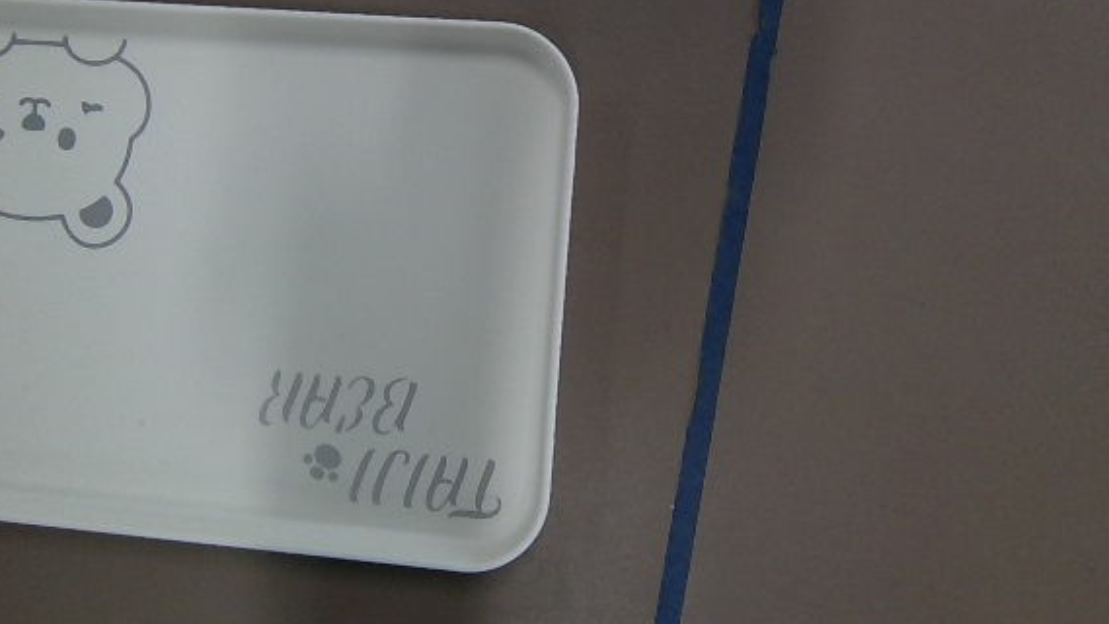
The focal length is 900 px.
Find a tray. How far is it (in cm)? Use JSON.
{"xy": [215, 268], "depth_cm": 38.4}
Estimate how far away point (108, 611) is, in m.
0.388
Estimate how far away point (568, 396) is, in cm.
37.3
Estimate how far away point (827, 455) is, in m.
0.366
